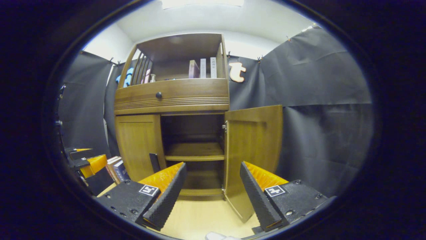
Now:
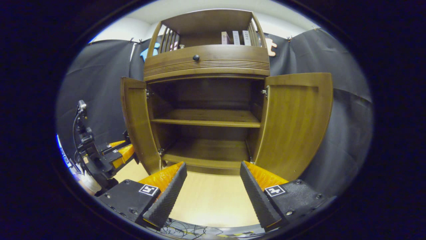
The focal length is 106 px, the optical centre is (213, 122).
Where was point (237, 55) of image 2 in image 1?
[197, 91]
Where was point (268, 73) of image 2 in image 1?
[227, 107]
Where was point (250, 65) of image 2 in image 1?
[209, 100]
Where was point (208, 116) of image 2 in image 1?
[175, 150]
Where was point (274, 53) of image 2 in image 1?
[242, 78]
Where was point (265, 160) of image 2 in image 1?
[233, 187]
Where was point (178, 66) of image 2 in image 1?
[144, 103]
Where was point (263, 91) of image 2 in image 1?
[223, 126]
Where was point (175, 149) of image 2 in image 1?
hidden
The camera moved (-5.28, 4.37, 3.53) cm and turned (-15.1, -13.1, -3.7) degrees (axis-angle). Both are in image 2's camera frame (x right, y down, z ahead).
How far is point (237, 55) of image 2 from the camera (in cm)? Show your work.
Match in image 1: (197, 91)
Lens distortion: too large to triangulate
Depth ≈ 31.5 cm
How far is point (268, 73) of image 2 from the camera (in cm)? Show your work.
Match in image 1: (227, 107)
Lens distortion: too large to triangulate
Depth ≈ 31.6 cm
